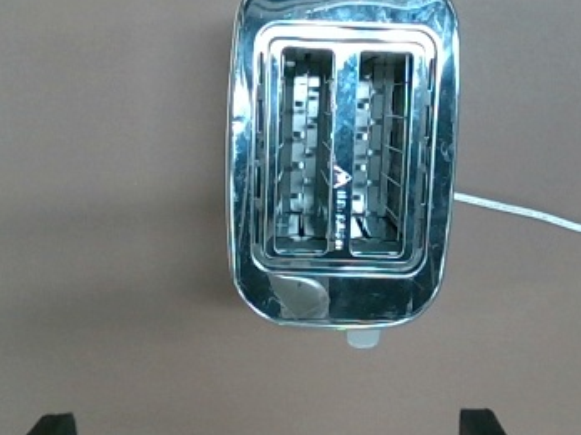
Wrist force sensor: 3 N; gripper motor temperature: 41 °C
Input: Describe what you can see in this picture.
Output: A shiny chrome toaster with two long slots is seen from above, with a warning triangle printed between the slots. A light-coloured cord runs off to the right, and a small pale tab sticks out at the lower end. Two dark gripper tips show at the bottom edge of the view.
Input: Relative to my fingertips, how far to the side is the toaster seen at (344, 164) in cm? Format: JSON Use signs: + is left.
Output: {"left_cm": -3.6}
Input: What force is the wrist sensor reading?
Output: The wrist force sensor reads 3 N.
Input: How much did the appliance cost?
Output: Can't tell from the photo.
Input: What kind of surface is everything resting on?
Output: It is a plain, greyish-brown surface.
